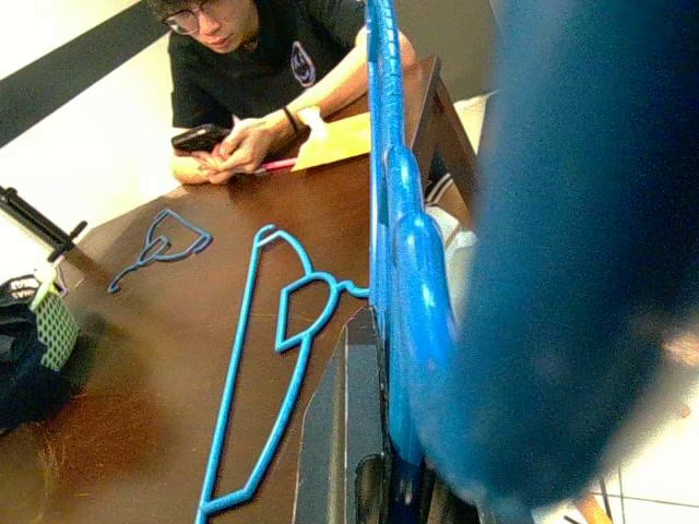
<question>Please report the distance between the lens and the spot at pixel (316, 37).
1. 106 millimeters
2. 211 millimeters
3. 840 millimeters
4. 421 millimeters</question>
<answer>3</answer>
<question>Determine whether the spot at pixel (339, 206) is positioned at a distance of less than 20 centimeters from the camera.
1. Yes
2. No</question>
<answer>2</answer>
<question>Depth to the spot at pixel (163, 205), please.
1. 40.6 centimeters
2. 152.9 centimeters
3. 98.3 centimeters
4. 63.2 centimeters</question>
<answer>3</answer>
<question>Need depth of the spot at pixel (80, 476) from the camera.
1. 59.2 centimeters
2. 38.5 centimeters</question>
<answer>2</answer>
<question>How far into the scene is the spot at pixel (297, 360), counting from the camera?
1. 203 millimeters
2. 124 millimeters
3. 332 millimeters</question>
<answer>3</answer>
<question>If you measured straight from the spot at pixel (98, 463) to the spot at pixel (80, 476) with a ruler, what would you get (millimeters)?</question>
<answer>21 millimeters</answer>
